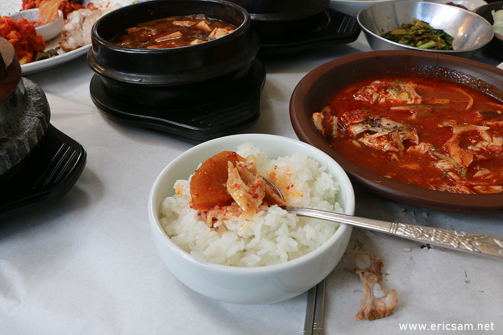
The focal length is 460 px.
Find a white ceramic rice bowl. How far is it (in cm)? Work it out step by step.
Pixel: (248, 276)
Opposite edges: (148, 209), (343, 252)
Span in the image = √((343 − 148)² + (252 − 209)²) = 200 px
Physical span ≈ 10.1 cm
Distance = focal length × physical span / span in the image = 460 × 10.1 / 200 = 23.2 cm
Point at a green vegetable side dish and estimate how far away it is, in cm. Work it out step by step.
Pixel: (420, 36)
Opposite edges: (382, 34), (451, 40)
Span in the image = √((451 − 382)² + (40 − 34)²) = 69 px
Physical span ≈ 7.3 cm
Distance = focal length × physical span / span in the image = 460 × 7.3 / 69 = 48.7 cm
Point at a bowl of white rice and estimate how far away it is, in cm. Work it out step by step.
Pixel: (260, 235)
Opposite edges: (154, 241), (353, 205)
Span in the image = √((353 − 154)² + (241 − 205)²) = 202 px
Physical span ≈ 10.8 cm
Distance = focal length × physical span / span in the image = 460 × 10.8 / 202 = 24.6 cm
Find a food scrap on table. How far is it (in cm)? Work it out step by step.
Pixel: (373, 289)
Opposite edges: (365, 254), (379, 318)
Span in the image = √((379 − 365)² + (318 − 254)²) = 66 px
Physical span ≈ 3.6 cm
Distance = focal length × physical span / span in the image = 460 × 3.6 / 66 = 25.1 cm
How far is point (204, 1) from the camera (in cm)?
43.4
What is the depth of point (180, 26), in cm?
43.5
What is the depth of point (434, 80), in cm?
39.5
